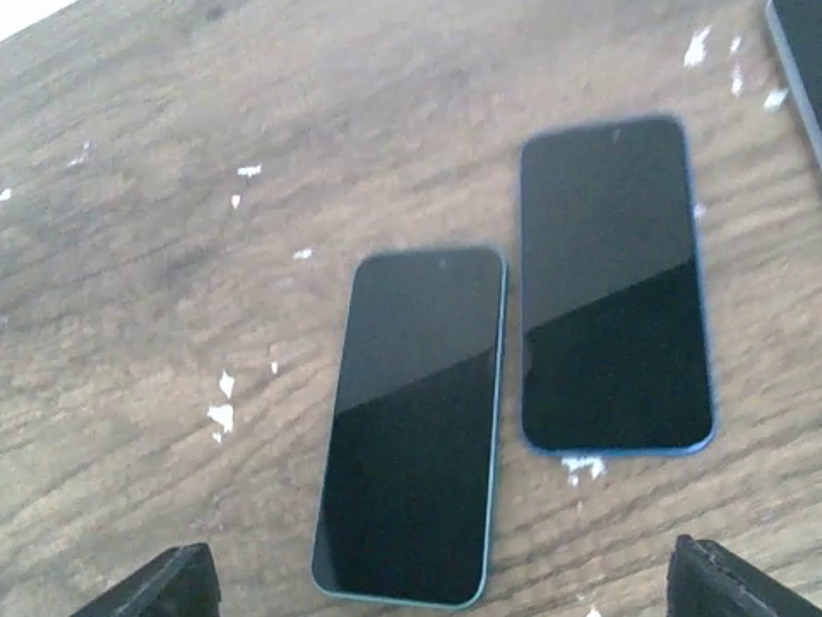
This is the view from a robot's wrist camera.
the phone located at (410,465) max extent (inches) ... 5.7
depth at the phone located at (410,465) (inches) ... 10.4
